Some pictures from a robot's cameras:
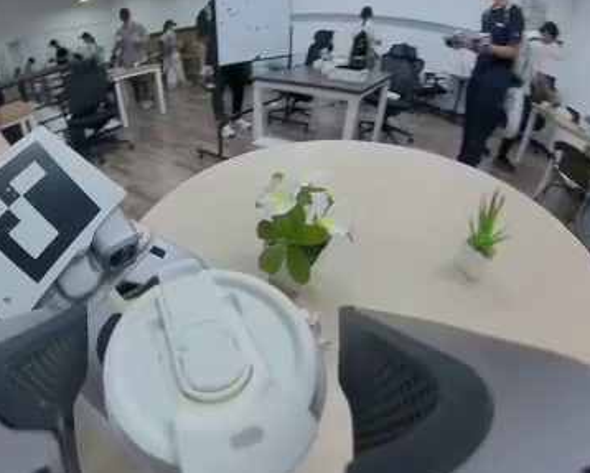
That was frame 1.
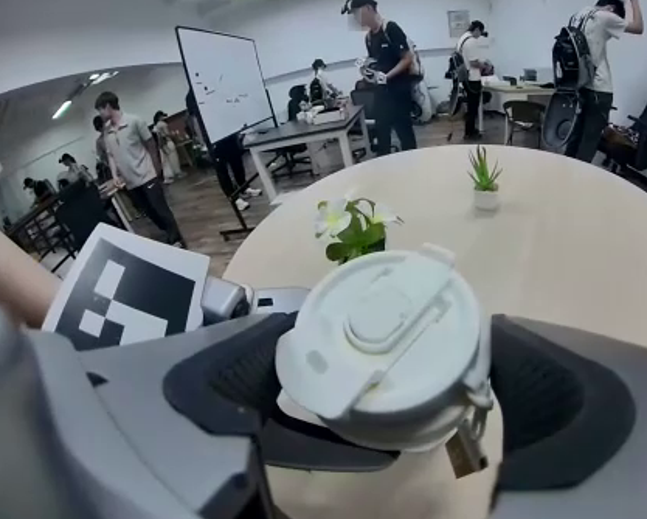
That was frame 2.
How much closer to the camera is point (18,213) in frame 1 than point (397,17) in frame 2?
94.3 inches
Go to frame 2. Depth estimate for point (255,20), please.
114.9 inches
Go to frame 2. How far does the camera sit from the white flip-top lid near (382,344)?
3.2 inches
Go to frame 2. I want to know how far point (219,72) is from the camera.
60.2 inches
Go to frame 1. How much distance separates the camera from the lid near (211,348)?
3.2 inches
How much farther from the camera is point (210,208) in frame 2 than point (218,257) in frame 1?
100.9 inches
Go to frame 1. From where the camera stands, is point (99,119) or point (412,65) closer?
point (99,119)
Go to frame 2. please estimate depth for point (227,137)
69.0 inches
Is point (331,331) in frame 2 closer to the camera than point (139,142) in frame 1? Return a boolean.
true
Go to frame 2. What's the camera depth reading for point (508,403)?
2.6 inches
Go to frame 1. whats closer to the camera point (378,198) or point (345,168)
point (378,198)
